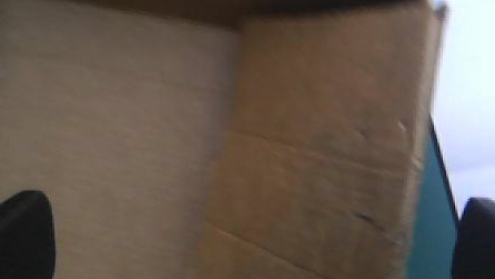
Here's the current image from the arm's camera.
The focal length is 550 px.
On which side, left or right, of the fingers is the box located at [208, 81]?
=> left
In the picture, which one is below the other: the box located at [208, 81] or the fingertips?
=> the fingertips
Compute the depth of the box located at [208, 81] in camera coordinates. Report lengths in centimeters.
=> 27 cm
